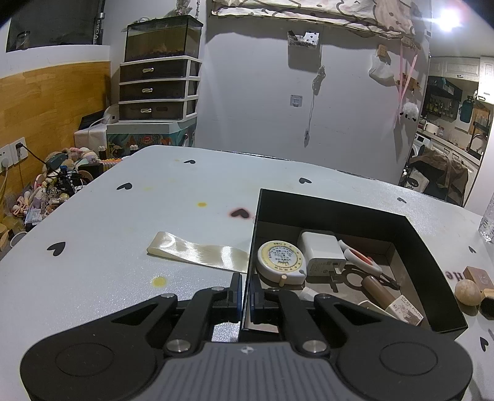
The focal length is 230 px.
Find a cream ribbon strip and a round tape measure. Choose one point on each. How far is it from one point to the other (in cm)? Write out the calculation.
Cream ribbon strip: at (167, 245), depth ≈ 25.4 cm
Round tape measure: at (280, 261), depth ≈ 23.6 cm
Difference in the image plane ≈ 12.7 cm
Depth difference = 25.4 - 23.6 = 1.8 cm
Straight-line distance = √(difference in the image plane² + depth difference²) = √(12.7² + 1.8²) = 12.8 cm
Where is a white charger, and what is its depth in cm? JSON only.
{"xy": [323, 254], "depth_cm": 23.7}
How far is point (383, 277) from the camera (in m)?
0.244
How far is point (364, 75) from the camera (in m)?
0.799
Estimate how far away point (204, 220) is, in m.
0.314
